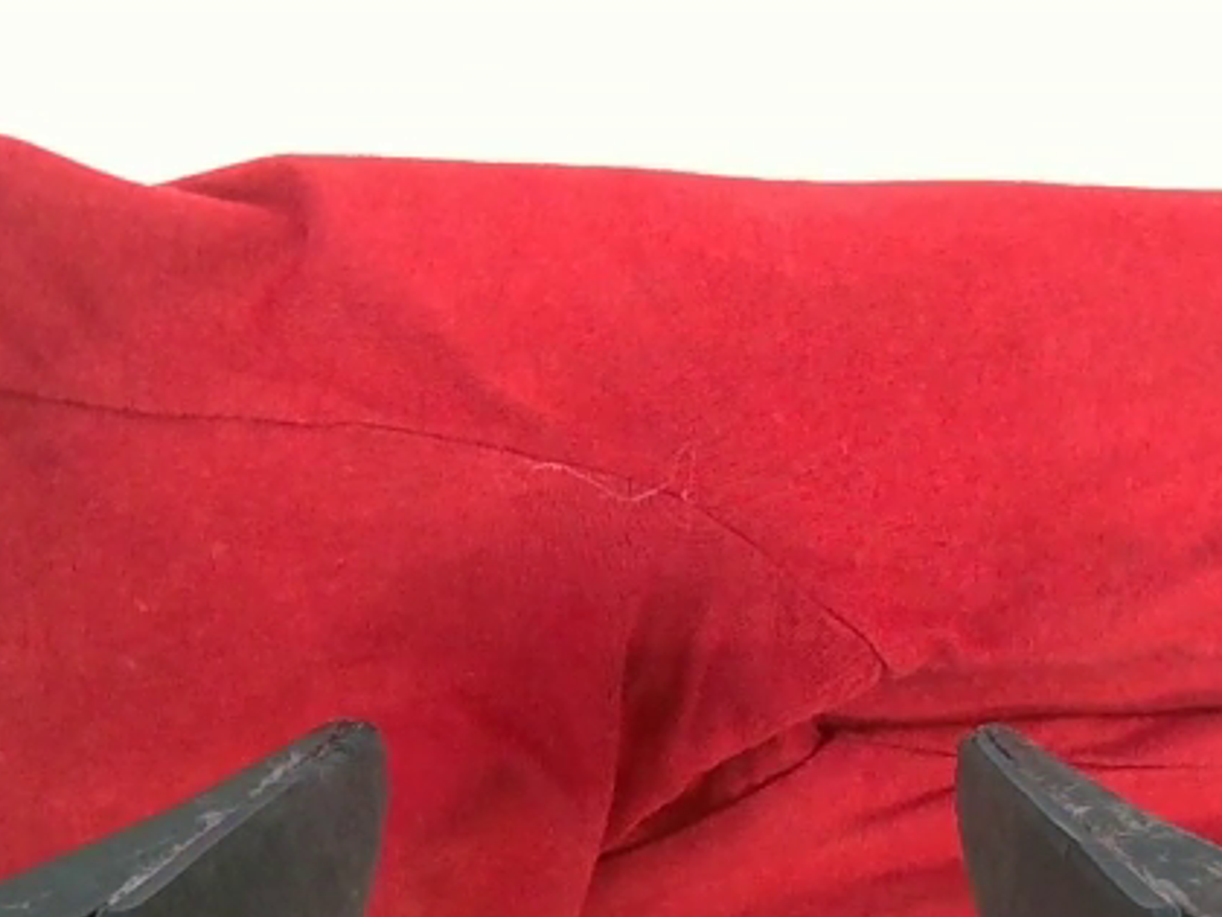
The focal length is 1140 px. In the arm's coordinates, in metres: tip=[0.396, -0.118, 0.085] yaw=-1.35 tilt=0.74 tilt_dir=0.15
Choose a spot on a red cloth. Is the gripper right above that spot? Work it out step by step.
Red cloth: pixel (670, 496)
Going straight down, the gripper lands at: (664, 677)
Offset right in the image ≈ 0.002 m
Offset up in the image ≈ 0.030 m
Image right, in the arm's axes = (cos(yaw), sin(yaw)) = (cos(-1.35), sin(-1.35)) = (0.219, -0.976)
Image up, in the arm's axes = (-sin(yaw), cos(yaw)) = (0.976, 0.219)
Move = offset right · image right + offset up · image up = 0.002 · (0.219, -0.976) + 0.030 · (0.976, 0.219) = (0.030, 0.005) m
New position = tip + move = (0.396, -0.118) + (0.030, 0.005) = (0.426, -0.113) m
Length of the move = √(0.030² + 0.005²) = 0.030 m
Lined up (within 0.02 m)? 0.030 ≥ 0.02, so no
